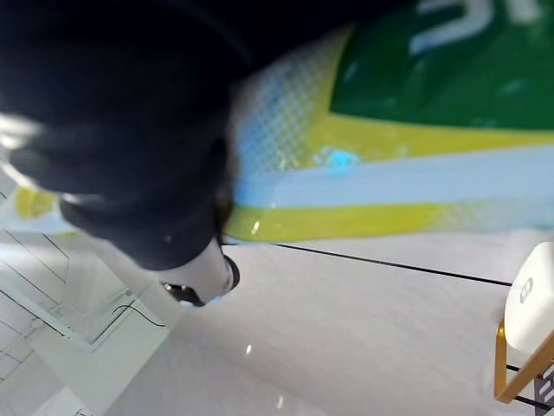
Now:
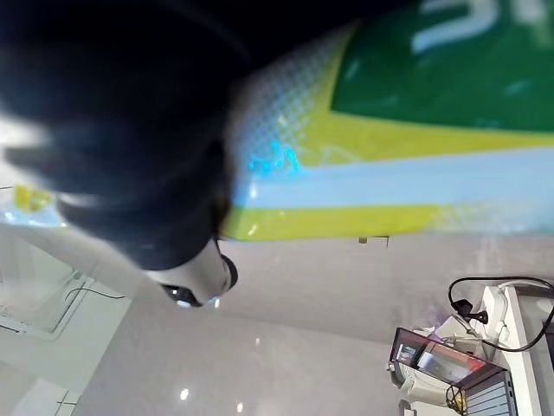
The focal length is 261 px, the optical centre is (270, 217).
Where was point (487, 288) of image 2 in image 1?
out of view
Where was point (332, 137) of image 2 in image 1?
moved
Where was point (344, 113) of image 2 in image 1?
moved
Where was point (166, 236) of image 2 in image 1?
on the gripper
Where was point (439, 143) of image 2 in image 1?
moved
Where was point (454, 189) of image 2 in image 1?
moved
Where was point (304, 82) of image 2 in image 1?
moved
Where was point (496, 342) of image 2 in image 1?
out of view
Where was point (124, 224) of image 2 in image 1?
on the gripper
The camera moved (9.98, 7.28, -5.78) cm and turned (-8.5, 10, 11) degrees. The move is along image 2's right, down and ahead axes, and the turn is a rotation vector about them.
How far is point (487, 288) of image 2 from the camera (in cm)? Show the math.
Match in image 1: out of view, so can't triangulate
Depth: about 67.8 cm
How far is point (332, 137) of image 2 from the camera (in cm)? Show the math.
Match in image 1: it moved, so can't triangulate
Depth: about 7.5 cm
